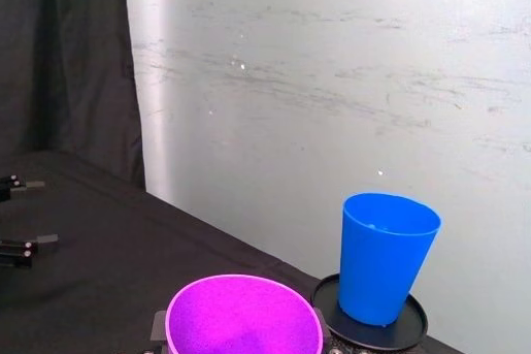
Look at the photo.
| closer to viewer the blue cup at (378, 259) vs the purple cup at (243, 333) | the purple cup |
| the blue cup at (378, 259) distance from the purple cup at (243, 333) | 14.0 centimetres |
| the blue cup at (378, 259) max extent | 9.5 centimetres |
